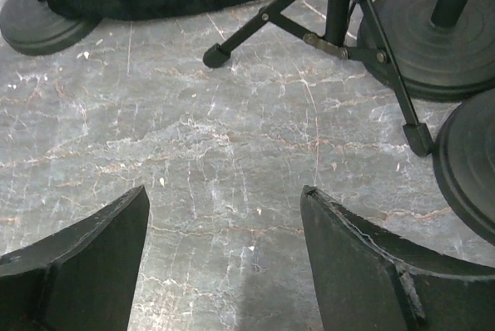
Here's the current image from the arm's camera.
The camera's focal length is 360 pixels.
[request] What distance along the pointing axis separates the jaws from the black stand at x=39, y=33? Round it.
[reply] Around 22 cm forward.
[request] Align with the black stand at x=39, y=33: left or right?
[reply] Confirmed: left.
